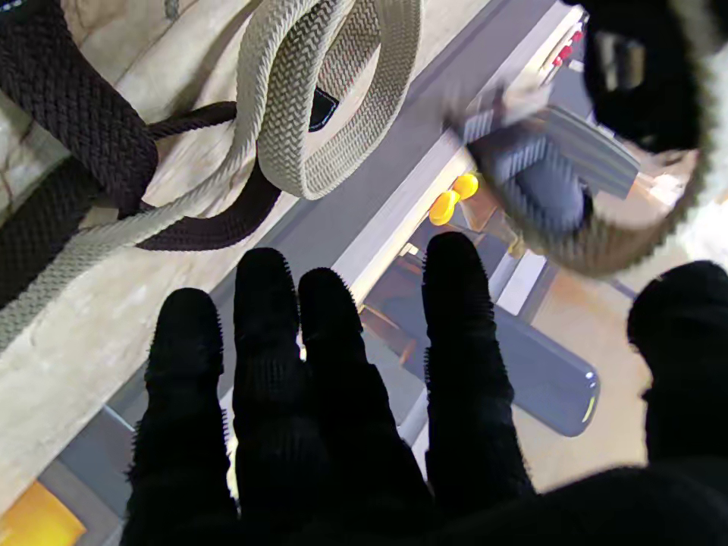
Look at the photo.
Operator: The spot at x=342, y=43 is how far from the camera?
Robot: 322 millimetres.
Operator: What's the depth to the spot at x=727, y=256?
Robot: 531 millimetres.
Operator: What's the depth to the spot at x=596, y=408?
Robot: 418 millimetres.
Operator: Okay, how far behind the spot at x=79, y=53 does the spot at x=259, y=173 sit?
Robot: 156 millimetres.
